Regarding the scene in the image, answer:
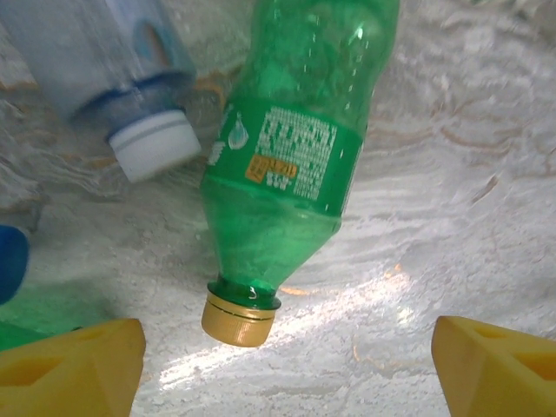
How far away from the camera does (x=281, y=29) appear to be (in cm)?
12.9

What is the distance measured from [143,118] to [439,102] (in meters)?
0.166

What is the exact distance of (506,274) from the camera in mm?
222

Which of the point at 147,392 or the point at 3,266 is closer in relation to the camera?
the point at 3,266

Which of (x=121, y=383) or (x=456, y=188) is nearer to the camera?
(x=121, y=383)

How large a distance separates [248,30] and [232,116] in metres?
0.072

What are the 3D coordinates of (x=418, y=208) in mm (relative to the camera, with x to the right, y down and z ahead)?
(81, 0, 202)

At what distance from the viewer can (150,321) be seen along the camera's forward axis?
0.168 m

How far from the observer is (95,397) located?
0.235 feet

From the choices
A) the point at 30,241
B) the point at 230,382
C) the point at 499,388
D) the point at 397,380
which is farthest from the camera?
the point at 397,380

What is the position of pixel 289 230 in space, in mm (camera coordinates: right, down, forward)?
(3, 8, 127)

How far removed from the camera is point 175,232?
169mm

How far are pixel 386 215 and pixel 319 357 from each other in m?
0.090

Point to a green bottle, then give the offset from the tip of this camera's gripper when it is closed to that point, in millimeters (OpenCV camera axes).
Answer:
(295, 166), offset (3, -50, 25)

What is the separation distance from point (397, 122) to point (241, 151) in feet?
0.373

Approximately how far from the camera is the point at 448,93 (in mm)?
203

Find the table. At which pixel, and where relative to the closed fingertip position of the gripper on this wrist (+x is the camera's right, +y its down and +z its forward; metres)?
(434, 226), offset (0.091, -0.025, 0.113)

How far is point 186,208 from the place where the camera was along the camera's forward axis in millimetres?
169

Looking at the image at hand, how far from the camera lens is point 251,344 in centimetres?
13.9
